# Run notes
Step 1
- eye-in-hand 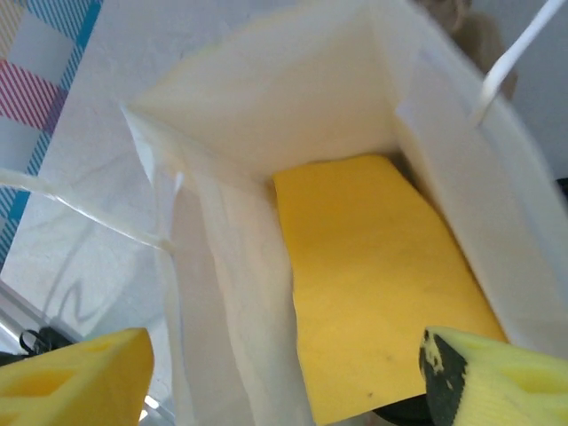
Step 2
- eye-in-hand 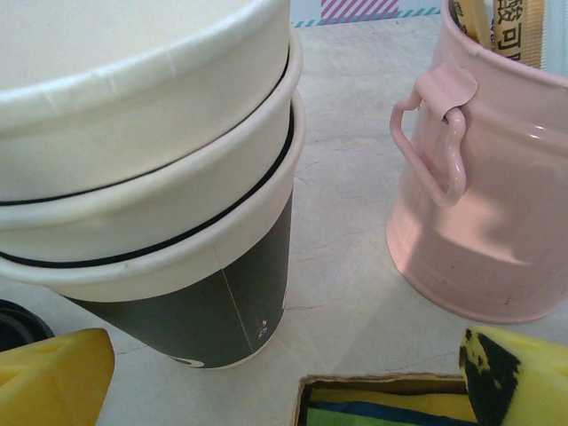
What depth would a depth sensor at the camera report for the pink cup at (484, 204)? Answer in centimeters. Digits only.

11.2

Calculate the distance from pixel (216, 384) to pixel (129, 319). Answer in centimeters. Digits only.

7.8

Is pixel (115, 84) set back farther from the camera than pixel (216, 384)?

nope

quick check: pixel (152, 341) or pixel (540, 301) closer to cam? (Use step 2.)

pixel (152, 341)

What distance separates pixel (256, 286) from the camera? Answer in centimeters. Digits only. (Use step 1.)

20.5

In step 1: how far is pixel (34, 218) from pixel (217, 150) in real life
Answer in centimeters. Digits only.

53.9

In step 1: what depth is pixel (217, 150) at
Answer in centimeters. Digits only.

21.0

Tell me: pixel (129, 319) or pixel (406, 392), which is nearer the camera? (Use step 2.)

pixel (129, 319)

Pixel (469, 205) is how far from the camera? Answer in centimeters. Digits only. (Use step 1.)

13.2

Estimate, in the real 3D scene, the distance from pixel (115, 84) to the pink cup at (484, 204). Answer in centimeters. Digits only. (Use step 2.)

11.2

